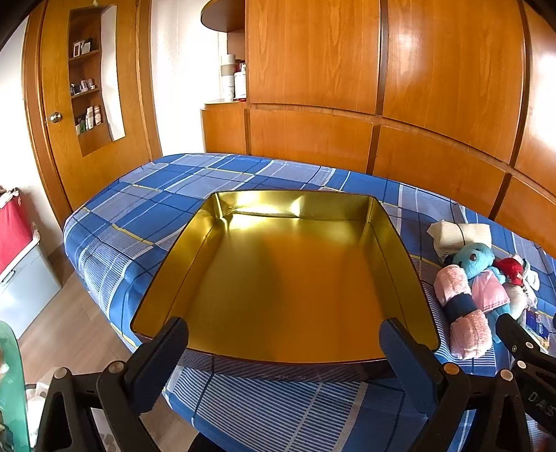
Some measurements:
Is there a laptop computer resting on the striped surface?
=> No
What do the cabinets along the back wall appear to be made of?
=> Wood
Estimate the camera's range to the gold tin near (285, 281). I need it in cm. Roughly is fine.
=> 27 centimeters.
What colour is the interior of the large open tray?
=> The interior of the tray is gold.
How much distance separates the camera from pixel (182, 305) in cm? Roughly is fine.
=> 24 centimeters.
